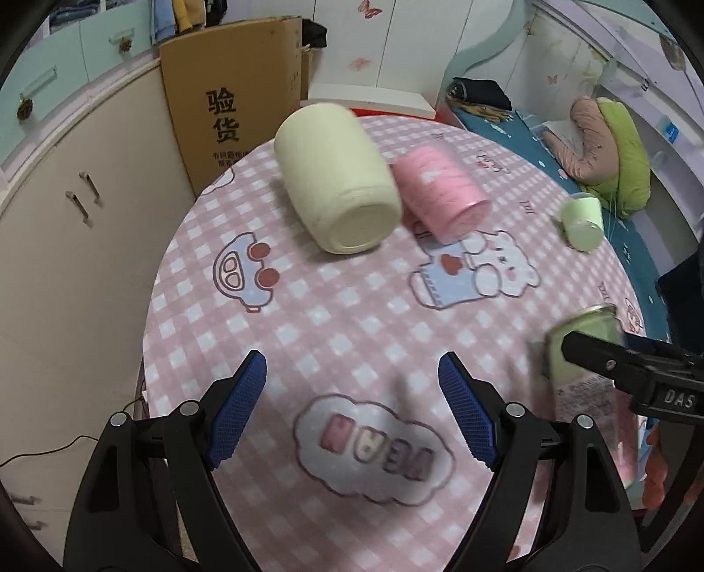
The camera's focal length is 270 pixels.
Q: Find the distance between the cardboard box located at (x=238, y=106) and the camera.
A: 0.701 metres
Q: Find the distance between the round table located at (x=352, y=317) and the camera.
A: 0.176 metres
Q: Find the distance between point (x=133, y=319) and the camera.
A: 0.662 metres
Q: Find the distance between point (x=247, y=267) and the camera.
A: 0.187 metres
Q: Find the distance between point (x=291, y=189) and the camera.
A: 0.174 metres
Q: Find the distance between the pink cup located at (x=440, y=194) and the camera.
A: 0.182 metres
